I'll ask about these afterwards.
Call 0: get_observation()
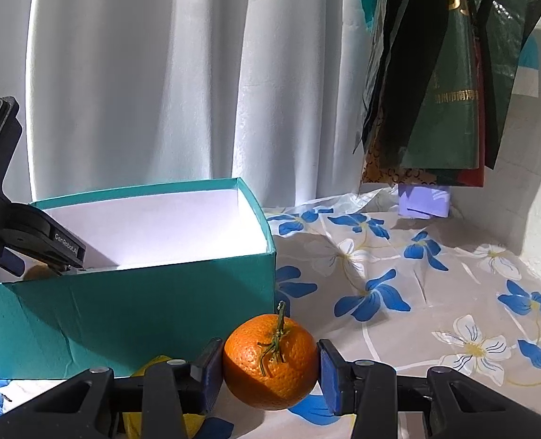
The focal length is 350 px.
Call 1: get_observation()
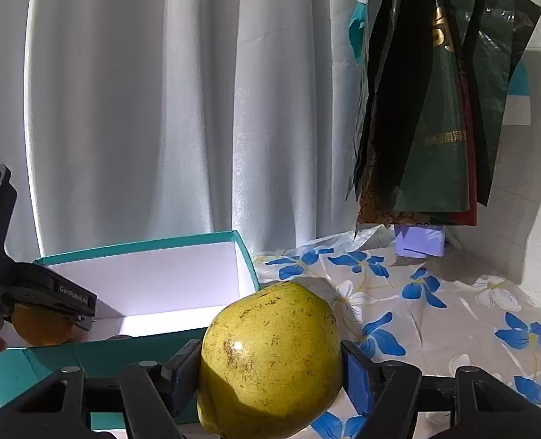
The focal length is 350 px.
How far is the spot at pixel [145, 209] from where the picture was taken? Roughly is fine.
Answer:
Looks like 565 mm.
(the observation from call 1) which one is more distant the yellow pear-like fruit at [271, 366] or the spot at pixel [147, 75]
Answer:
The spot at pixel [147, 75] is further away.
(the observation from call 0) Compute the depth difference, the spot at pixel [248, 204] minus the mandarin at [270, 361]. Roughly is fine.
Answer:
279 mm, approximately.
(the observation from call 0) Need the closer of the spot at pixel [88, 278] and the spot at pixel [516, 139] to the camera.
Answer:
That would be the spot at pixel [88, 278].
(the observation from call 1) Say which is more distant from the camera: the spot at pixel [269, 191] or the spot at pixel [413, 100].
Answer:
The spot at pixel [269, 191], by depth.
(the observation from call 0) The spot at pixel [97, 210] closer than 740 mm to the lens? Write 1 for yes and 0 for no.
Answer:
1
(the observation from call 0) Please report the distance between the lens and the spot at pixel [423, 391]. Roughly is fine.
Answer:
I'd say 77 mm.
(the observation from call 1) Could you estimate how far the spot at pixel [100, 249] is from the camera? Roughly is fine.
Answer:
Estimated at 416 mm.
